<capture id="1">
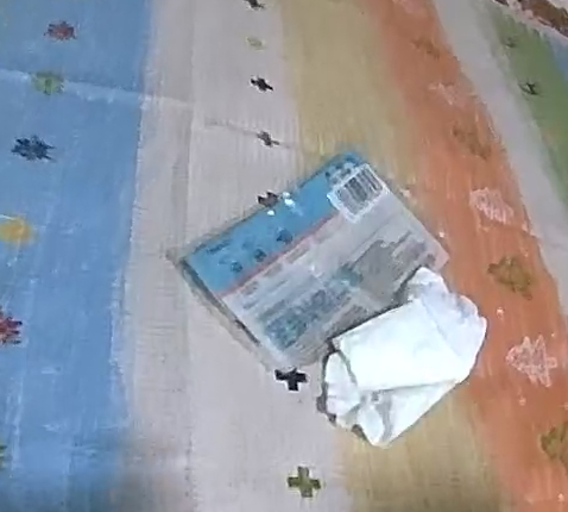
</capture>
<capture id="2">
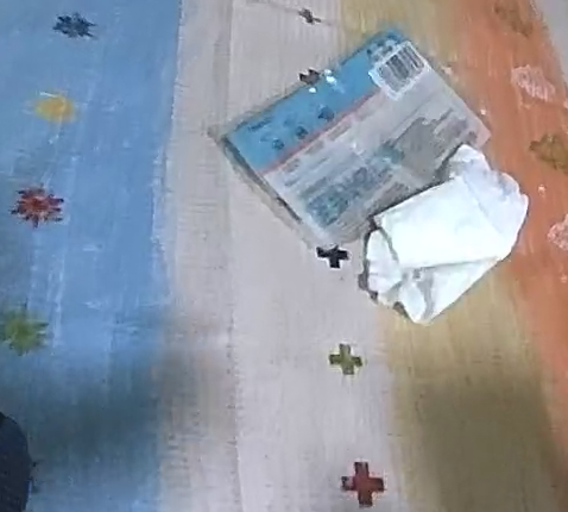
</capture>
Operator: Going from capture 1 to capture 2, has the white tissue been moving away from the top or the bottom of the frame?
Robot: the bottom
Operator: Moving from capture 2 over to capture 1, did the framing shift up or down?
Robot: up
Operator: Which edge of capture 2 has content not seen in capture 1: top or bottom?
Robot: bottom
